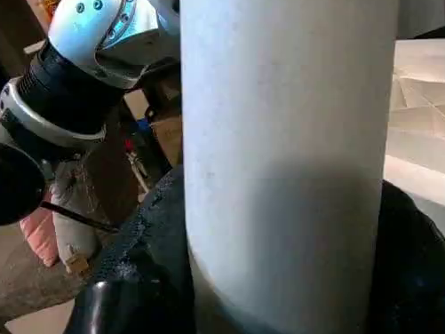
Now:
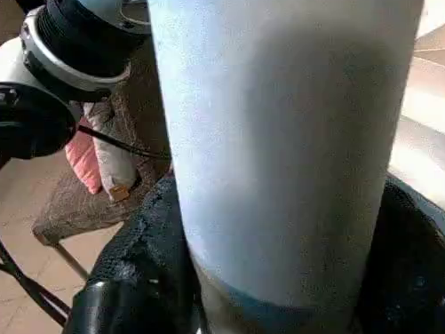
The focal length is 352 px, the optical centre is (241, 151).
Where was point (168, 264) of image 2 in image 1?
on the gripper
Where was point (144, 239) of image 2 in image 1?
on the gripper
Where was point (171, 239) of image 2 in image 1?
on the gripper
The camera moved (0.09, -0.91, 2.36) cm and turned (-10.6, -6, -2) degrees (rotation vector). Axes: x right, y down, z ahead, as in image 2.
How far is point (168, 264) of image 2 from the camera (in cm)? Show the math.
Same point in image 1: it moves with the camera, so can't triangulate
Depth ≈ 6.8 cm
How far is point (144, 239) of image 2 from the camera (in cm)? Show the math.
Same point in image 1: it moves with the camera, so can't triangulate
Depth ≈ 7.0 cm
